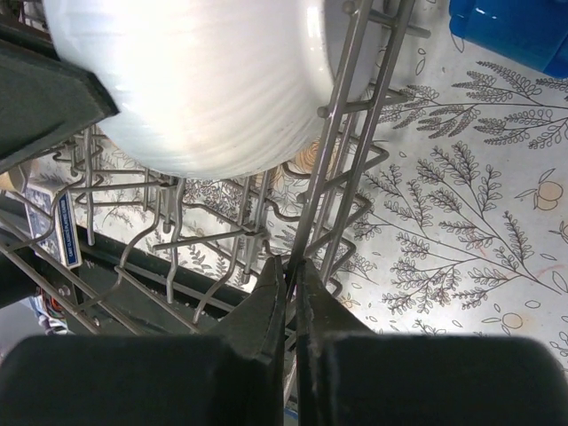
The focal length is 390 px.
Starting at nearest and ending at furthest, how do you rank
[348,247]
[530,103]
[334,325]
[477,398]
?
[477,398], [334,325], [530,103], [348,247]

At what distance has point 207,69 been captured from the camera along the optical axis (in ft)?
0.334

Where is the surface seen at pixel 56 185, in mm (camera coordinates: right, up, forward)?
(-233, 28, 397)

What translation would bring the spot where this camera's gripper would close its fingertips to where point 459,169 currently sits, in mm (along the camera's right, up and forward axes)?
(83, 42, 37)

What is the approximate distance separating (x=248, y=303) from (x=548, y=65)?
0.437 ft

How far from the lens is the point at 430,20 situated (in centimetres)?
17.4

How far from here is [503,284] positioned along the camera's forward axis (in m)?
0.189

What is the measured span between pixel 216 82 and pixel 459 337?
92 millimetres

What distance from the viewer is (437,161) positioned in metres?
0.190

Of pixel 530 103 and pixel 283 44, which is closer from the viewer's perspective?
pixel 283 44

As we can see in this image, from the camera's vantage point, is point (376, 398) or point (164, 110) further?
point (164, 110)

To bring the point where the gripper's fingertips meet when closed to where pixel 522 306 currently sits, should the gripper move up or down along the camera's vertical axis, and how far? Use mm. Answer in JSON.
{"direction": "down", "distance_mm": 27}

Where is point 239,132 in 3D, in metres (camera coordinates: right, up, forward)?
(-0.014, 0.024, 0.117)

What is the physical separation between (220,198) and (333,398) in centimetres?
25.6

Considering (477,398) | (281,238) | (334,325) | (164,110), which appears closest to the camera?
(477,398)

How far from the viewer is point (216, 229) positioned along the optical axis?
293 millimetres

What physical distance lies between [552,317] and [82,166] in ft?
1.260

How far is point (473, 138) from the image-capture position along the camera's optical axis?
0.586ft

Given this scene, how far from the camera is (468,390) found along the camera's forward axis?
0.098 feet

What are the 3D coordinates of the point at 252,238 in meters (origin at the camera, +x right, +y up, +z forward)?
(-0.022, -0.018, 0.271)

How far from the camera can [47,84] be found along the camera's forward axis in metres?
0.105

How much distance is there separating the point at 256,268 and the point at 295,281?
0.171 m

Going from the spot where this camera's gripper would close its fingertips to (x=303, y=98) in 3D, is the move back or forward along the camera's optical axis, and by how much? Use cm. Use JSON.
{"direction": "back", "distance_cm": 2.8}

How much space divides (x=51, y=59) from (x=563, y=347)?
0.784ft

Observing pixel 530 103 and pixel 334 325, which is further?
pixel 530 103

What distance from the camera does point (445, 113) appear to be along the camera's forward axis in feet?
0.597

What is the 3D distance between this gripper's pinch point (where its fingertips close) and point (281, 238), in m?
0.111
